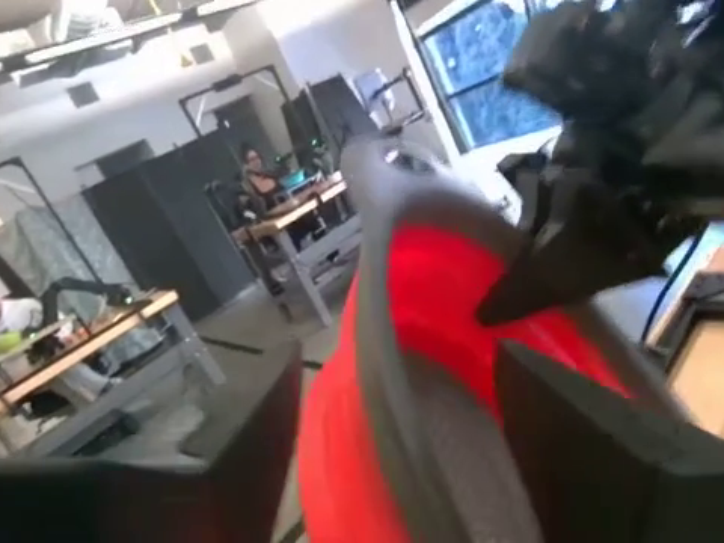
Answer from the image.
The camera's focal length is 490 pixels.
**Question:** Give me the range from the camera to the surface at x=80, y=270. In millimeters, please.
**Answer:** 3936 millimeters

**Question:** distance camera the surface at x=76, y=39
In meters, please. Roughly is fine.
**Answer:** 4.00 meters

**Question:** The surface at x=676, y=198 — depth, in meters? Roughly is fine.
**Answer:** 0.18 meters

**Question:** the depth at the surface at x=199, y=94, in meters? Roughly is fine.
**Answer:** 4.73 meters

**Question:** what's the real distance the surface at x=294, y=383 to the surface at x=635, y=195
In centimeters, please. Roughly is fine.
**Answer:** 17 centimeters

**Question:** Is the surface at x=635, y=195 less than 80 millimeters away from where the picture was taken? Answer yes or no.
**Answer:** no

